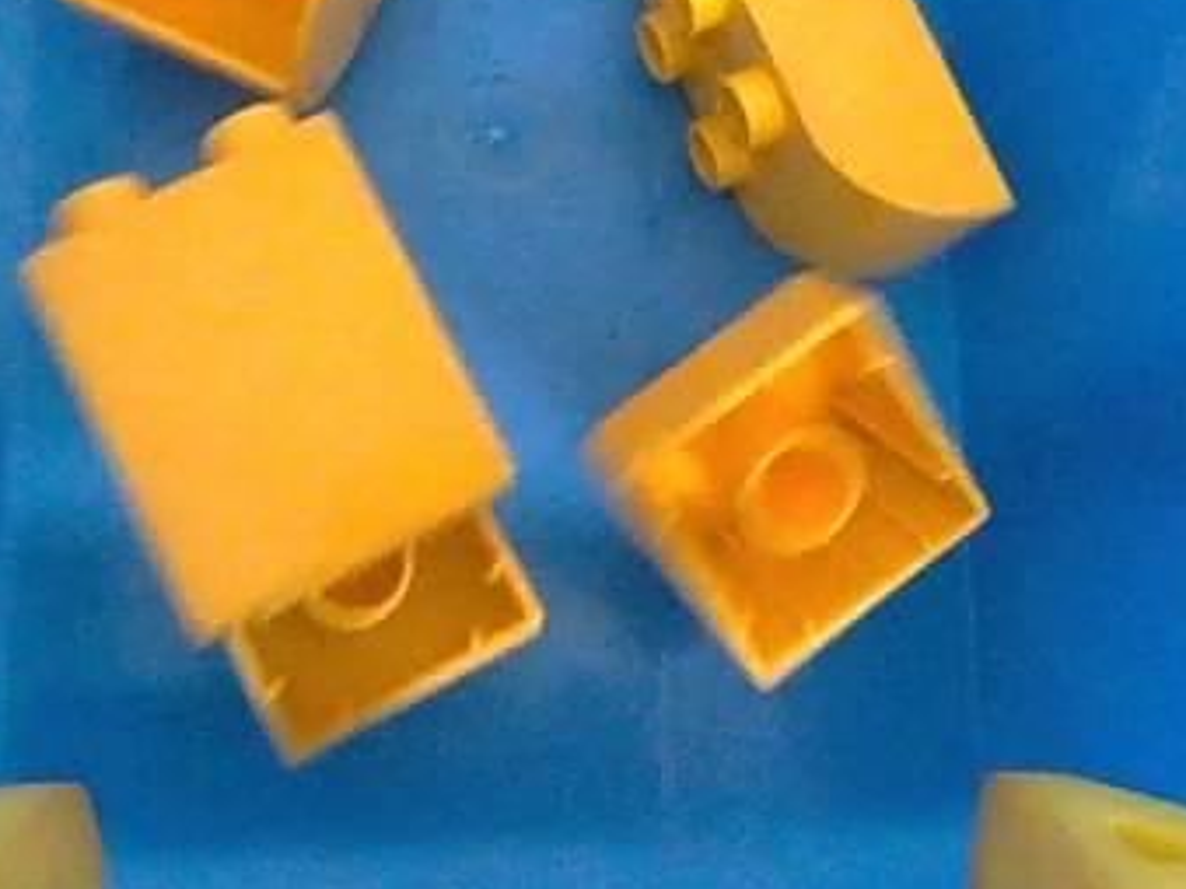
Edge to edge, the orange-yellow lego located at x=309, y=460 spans 31 mm.
